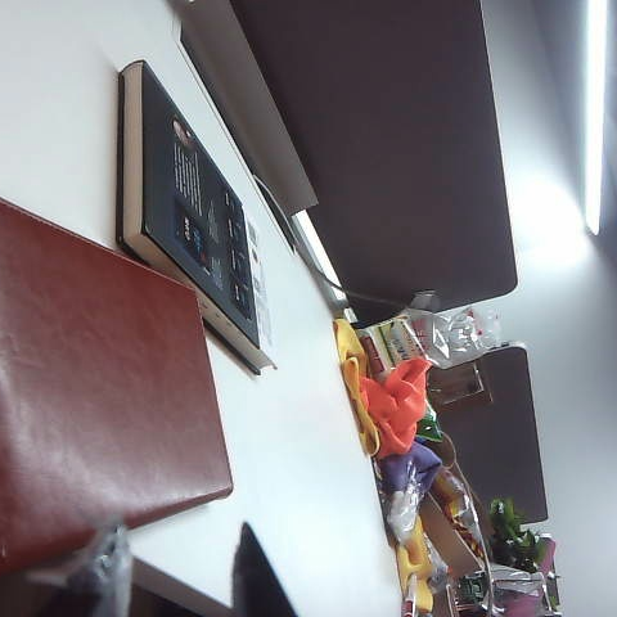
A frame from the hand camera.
Distance from the fingertips to the black book seen at x=201, y=230: 15.4 inches.
The approach depth from the fingertips to the red book seen at x=85, y=386 is about 6.0 inches.
The lateral shift required before the jaws line up with the red book seen at x=85, y=386 is 2.4 inches to the left.
